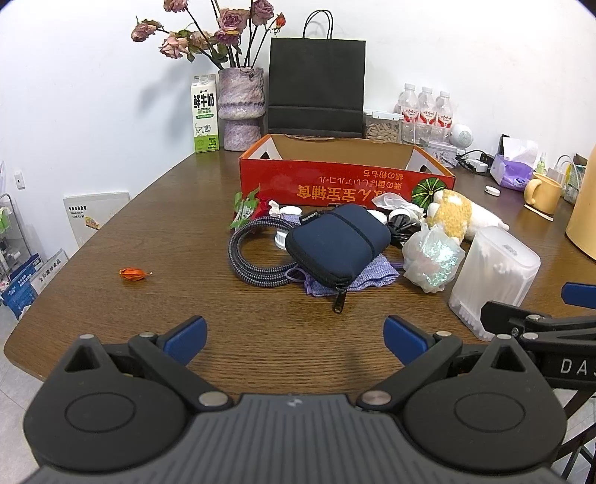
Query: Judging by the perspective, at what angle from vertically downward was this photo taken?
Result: around 58°
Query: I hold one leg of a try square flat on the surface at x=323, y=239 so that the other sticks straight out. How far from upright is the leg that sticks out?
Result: around 19°
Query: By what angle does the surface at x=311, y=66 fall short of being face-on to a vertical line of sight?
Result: around 86°
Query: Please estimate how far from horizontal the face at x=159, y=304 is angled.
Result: around 0°
